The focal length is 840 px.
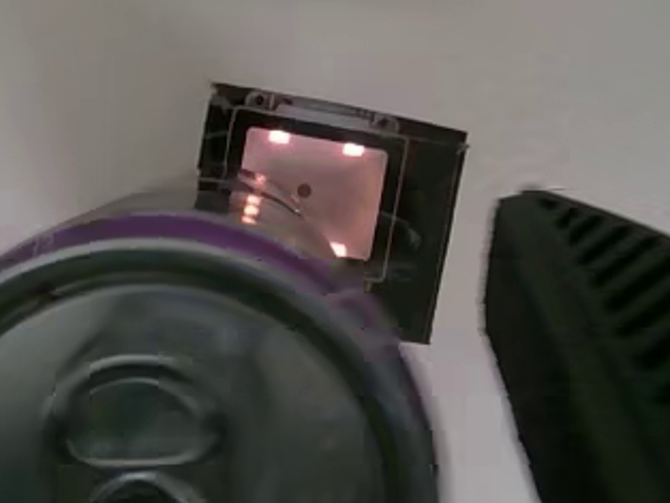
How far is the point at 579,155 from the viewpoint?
0.229m

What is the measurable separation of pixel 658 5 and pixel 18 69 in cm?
17.4

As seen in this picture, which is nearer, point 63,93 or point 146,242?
point 146,242

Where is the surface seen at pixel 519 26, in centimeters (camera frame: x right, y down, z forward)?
(5.0, -6.1, 22.3)

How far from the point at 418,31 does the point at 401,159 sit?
35 mm

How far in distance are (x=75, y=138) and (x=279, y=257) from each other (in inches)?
5.70

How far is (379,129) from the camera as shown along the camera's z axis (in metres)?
0.223

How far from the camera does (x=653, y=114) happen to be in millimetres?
229

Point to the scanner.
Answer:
[315,185]

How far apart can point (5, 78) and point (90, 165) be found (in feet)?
0.106

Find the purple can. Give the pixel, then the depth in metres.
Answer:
(135, 437), 0.085 metres

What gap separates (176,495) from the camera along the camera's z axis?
84 millimetres

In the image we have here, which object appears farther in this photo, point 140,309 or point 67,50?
point 67,50

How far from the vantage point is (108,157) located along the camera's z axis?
21.8 cm

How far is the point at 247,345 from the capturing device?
88 mm

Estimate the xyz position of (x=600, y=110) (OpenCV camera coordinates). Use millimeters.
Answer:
(72, -39, 228)

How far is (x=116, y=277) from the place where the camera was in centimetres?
8.7

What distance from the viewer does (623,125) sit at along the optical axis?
22.9 centimetres
